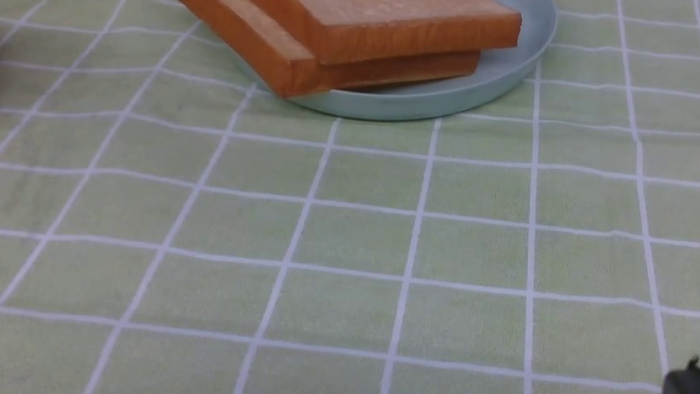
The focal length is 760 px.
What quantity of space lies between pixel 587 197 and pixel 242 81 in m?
0.186

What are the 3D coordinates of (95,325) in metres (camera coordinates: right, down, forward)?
(-0.091, 0.046, 0.282)

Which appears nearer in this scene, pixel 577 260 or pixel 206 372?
pixel 206 372

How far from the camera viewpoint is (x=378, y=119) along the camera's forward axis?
37.6cm

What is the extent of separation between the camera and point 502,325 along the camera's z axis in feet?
0.901

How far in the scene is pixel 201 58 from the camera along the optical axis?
42.1cm

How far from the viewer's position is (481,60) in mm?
409

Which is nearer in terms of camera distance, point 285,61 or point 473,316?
point 473,316

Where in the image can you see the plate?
(519, 5)

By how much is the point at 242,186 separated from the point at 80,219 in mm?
66

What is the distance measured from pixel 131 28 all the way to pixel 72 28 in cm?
3.2

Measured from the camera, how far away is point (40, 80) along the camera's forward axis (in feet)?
1.346

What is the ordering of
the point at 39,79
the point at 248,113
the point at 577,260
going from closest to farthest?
the point at 577,260
the point at 248,113
the point at 39,79

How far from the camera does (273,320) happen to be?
0.919 ft

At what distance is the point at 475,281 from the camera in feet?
0.957

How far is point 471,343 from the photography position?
0.882ft

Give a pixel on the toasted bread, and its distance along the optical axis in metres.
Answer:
[352,5], 0.362 metres

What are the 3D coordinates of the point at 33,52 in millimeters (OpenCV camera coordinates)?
(-167, -76, 432)

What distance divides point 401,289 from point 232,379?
0.071m
